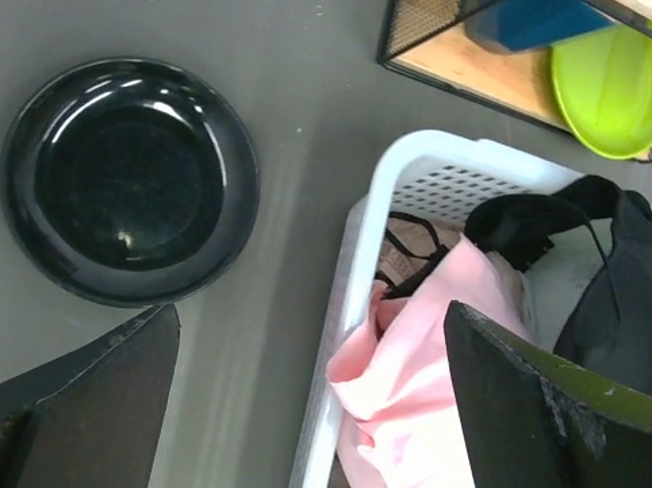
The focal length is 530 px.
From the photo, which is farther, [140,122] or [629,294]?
[140,122]

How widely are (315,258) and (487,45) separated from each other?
20.9cm

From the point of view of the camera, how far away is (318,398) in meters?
0.336

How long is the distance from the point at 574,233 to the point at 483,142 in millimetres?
102

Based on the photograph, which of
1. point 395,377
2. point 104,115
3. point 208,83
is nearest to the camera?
point 395,377

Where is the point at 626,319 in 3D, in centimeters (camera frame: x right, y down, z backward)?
(15.6, 3.9, -27.8)

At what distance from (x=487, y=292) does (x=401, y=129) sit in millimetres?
152

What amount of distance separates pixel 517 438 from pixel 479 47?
380 mm

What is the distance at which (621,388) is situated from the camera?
8.9 cm

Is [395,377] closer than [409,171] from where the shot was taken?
Yes

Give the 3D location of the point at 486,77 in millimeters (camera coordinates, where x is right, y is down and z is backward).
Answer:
(126, -131, -421)

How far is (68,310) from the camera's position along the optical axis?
0.317 m

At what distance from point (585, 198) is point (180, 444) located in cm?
30.3

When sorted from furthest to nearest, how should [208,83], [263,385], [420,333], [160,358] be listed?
1. [263,385]
2. [208,83]
3. [420,333]
4. [160,358]

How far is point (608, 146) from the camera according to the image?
46.1 cm

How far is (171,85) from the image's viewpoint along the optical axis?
1.053 feet

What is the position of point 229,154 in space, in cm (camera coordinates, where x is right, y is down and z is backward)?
(-6.2, -5.7, -33.7)

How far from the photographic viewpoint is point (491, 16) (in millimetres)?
378

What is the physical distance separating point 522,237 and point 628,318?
94 millimetres

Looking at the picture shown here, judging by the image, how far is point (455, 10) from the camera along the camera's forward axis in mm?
402

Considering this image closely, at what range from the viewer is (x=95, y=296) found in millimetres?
314

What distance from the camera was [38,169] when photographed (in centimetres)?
29.5

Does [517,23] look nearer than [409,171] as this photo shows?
No
